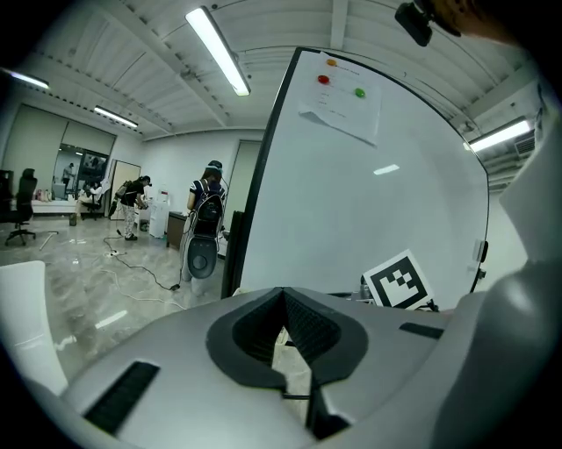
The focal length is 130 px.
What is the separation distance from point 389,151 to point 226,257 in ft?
1.501

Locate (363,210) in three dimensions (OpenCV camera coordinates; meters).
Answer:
(0.177, -0.031, 0.260)

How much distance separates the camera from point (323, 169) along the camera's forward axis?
0.842 feet

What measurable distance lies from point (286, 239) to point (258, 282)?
11.7 centimetres

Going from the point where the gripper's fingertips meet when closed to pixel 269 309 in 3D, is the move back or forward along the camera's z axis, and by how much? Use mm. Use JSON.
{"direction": "back", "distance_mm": 25}

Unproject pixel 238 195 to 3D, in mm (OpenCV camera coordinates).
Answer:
(-885, -587, 2639)

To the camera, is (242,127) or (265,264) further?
(242,127)

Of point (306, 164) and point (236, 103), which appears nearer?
point (306, 164)

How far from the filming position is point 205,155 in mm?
2545

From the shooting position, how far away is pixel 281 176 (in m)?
0.261

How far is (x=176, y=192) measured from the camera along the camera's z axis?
2644 mm

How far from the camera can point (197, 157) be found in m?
2.558

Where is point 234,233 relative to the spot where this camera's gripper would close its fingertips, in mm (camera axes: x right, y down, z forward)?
(-104, -34, 151)

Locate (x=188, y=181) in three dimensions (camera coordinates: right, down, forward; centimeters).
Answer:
(-213.8, -97.8, 261.7)

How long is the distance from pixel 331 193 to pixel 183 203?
3391 millimetres

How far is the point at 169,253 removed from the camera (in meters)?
2.118

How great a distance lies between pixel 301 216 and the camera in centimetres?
26.6

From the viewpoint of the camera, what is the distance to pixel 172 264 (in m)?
1.862

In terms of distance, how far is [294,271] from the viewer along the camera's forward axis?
27.6cm

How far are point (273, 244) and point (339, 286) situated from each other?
0.180 meters

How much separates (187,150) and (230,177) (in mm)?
1445

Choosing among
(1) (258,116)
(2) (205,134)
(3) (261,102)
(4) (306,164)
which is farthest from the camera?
(2) (205,134)

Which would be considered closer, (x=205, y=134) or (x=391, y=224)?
(x=391, y=224)

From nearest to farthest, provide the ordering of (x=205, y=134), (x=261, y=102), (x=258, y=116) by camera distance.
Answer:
(x=261, y=102) → (x=258, y=116) → (x=205, y=134)

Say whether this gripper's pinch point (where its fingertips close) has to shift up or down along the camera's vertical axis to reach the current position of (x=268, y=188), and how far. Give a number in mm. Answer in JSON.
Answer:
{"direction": "up", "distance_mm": 126}

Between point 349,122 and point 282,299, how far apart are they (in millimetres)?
371

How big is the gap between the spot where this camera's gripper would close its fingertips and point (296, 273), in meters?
0.176
